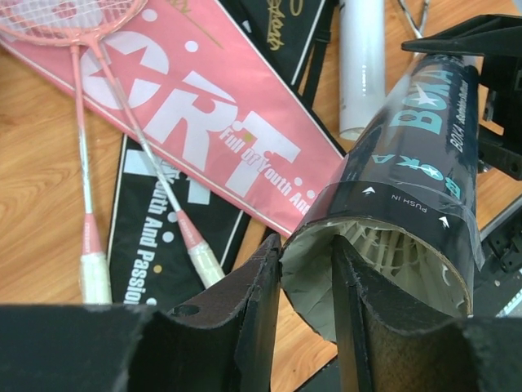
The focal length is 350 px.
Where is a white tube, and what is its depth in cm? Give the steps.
Location: (367, 69)
Edge pixels: (340, 70), (384, 69)
Size in the image = √((384 − 340)² + (70 − 69)²) = 44 px
Real size ≈ 6.0 cm
Distance from the camera = focal length × real size / size in the image = 350 × 6.0 / 44 = 47.7 cm
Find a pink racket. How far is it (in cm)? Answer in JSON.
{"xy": [71, 24], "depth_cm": 40.6}
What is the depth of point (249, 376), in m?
0.067
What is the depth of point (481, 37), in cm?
26.5
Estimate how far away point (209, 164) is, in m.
0.431
